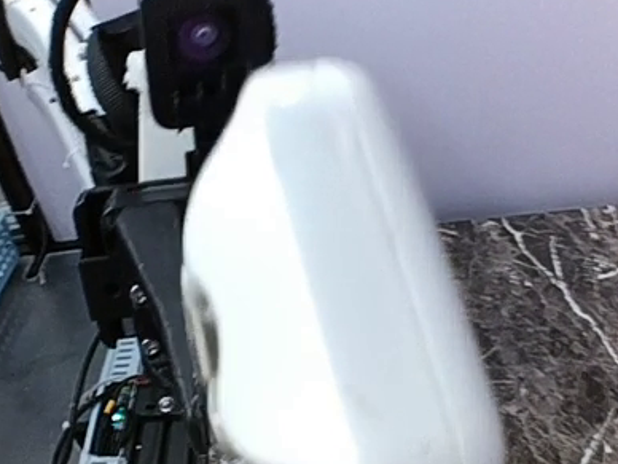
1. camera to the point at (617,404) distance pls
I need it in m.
0.438 meters
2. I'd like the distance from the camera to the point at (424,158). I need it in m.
0.684 meters
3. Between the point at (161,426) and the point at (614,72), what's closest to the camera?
the point at (161,426)
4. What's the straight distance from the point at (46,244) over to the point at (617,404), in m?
0.743 meters
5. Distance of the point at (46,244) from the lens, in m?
0.729 meters
